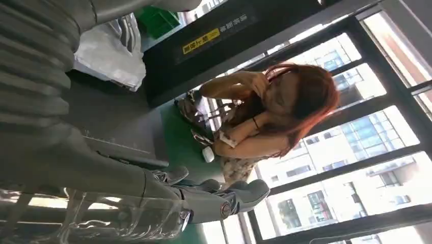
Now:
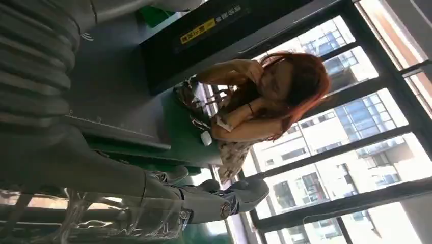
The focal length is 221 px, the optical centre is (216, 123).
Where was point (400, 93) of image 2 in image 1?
[409, 110]
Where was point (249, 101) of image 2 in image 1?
[254, 116]
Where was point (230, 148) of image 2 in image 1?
[234, 165]
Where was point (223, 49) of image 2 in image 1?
[227, 60]
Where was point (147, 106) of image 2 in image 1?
[145, 119]
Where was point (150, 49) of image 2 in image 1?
[151, 60]
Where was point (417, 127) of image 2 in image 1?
[428, 147]
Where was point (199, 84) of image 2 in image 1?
[203, 98]
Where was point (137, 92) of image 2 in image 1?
[134, 104]
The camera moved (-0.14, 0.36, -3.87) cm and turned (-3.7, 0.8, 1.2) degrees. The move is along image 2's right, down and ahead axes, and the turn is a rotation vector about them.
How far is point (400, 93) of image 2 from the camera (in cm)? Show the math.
Same point in image 1: (409, 110)
Lens distortion: small
With the camera's turn undone = (409, 110) rotated by (3.7, -0.8, -1.2) degrees = (404, 92)
Disparity in x = 404 - 400 = 4 px, too small to triangulate
Estimated depth ≈ 193.8 cm
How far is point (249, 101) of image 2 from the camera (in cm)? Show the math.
Same point in image 1: (254, 116)
Lens distortion: small
With the camera's turn undone = (254, 116) rotated by (3.7, -0.8, -1.2) degrees = (251, 101)
Disparity in x = 251 - 249 = 2 px, too small to triangulate
Estimated depth ≈ 88.9 cm
